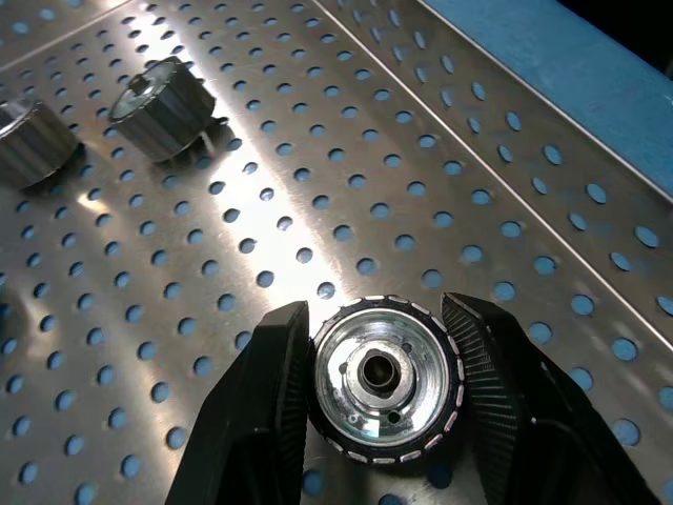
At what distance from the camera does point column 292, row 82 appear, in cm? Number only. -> 18.3
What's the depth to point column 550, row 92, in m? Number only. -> 0.154
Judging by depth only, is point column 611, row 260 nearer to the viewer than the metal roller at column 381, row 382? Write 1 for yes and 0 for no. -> 0
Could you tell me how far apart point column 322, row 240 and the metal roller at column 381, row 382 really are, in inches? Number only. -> 2.6
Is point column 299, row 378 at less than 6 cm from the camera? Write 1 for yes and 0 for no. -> 0
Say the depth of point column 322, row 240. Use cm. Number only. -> 14.6
